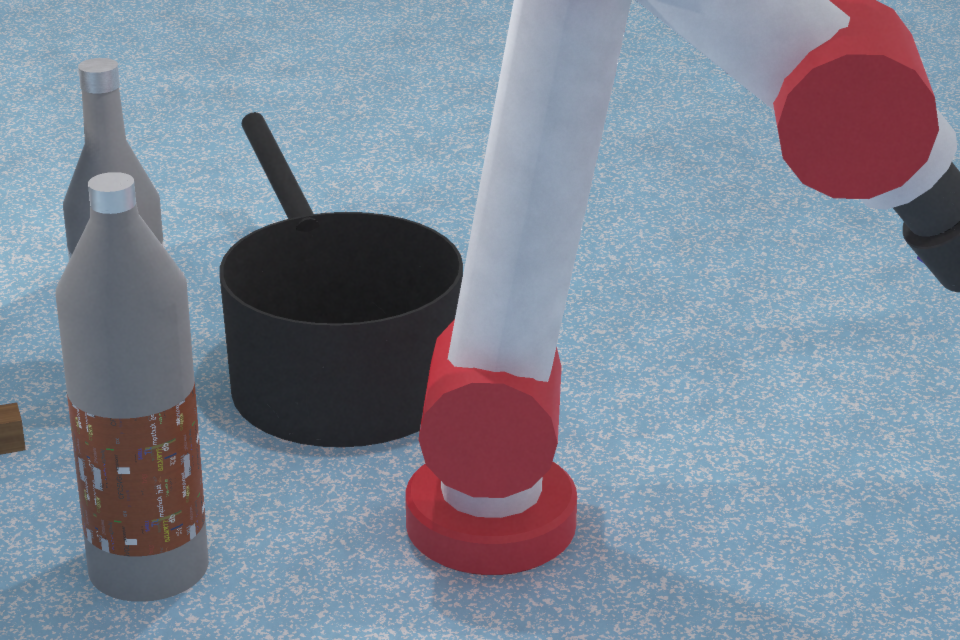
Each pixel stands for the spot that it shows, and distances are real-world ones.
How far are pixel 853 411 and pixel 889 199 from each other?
0.402 m

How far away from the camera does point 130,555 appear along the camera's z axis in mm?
1363

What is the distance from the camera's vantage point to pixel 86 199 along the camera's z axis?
1.496m

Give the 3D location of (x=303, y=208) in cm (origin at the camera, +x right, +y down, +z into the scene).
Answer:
(-15.3, -9.7, 167.6)

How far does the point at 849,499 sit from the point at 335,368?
0.414m

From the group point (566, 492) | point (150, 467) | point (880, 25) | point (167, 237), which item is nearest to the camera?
point (880, 25)

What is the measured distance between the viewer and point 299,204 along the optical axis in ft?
5.512

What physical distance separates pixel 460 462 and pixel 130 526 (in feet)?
0.774

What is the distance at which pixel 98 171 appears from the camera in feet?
4.893

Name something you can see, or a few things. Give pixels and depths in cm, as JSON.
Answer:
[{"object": "bottle", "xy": [132, 402], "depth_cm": 130.1}]

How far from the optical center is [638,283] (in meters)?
1.805

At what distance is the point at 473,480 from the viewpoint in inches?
54.35

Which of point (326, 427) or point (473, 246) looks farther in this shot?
point (326, 427)

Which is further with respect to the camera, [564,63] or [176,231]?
[176,231]

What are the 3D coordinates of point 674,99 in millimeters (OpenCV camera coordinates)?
(221, -250, 2189)

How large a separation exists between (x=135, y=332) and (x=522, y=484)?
0.980 feet

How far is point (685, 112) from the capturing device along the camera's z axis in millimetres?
2157

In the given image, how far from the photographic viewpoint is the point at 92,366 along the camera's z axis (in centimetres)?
129.0
